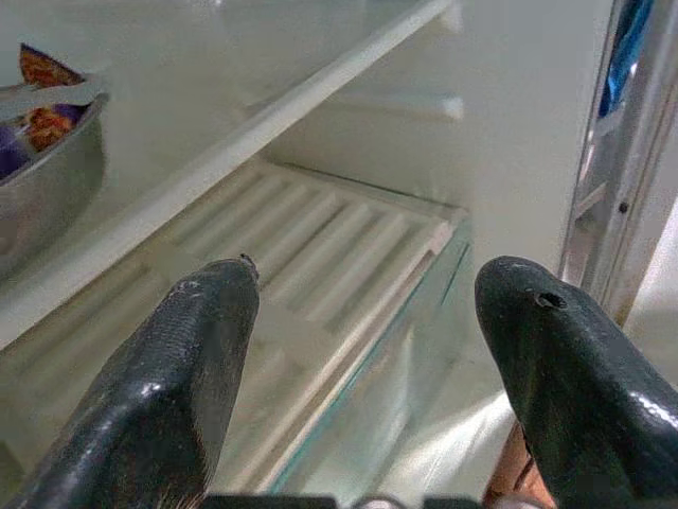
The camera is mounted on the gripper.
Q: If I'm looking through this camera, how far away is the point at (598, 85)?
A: about 0.238 meters
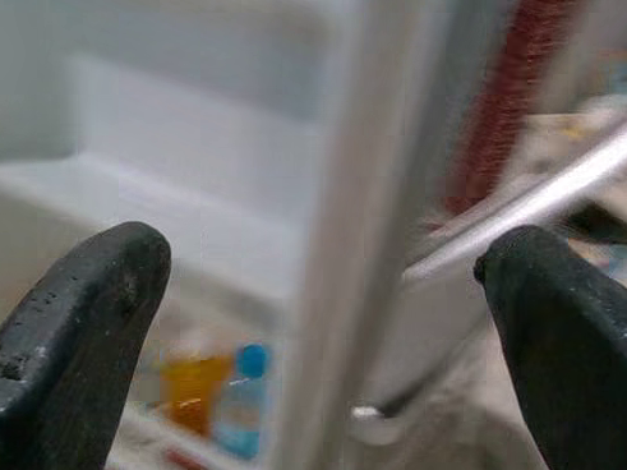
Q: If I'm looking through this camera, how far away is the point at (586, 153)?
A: about 0.367 meters
